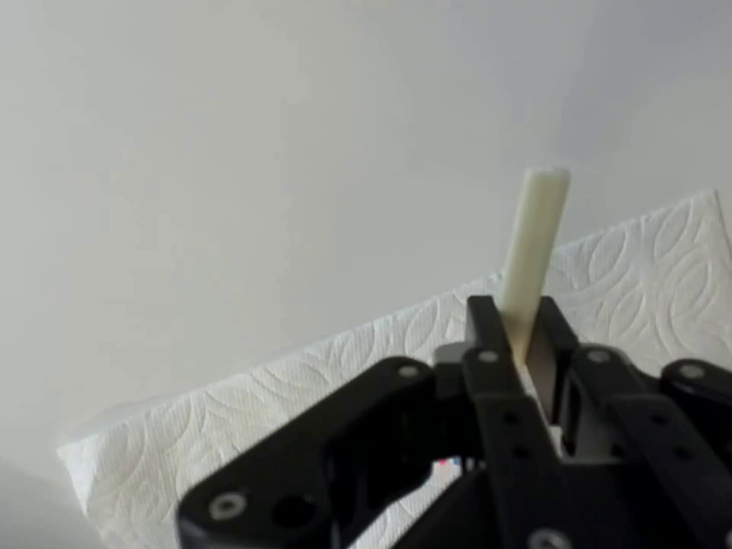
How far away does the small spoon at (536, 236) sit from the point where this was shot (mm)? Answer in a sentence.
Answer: Along the camera's viewing axis, the small spoon at (536, 236) is 143 mm out.
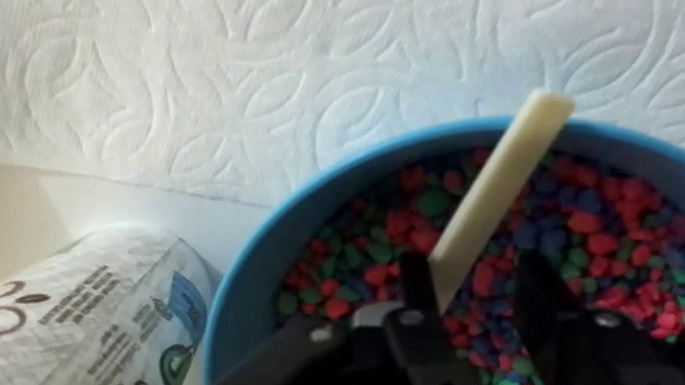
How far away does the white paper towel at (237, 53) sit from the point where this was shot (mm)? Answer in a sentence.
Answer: Along the camera's viewing axis, the white paper towel at (237, 53) is 206 mm out.
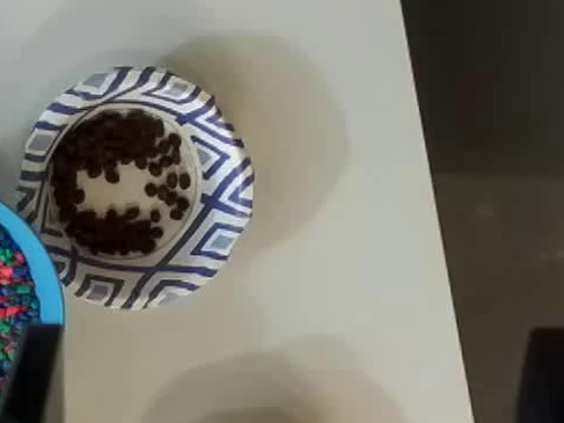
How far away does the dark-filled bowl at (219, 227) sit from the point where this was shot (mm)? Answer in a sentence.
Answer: Along the camera's viewing axis, the dark-filled bowl at (219, 227) is 549 mm out.
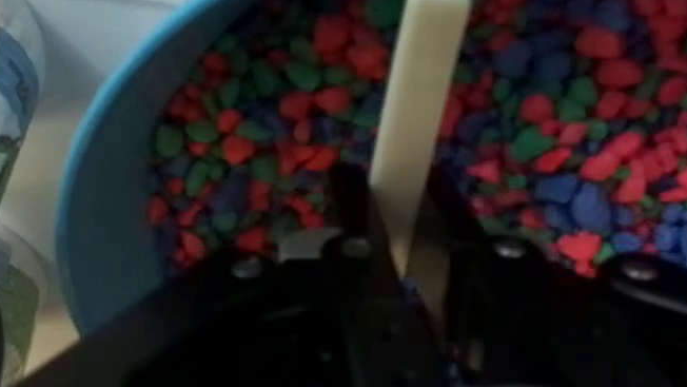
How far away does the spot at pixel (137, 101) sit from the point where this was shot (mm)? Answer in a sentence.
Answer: Along the camera's viewing axis, the spot at pixel (137, 101) is 153 mm out.
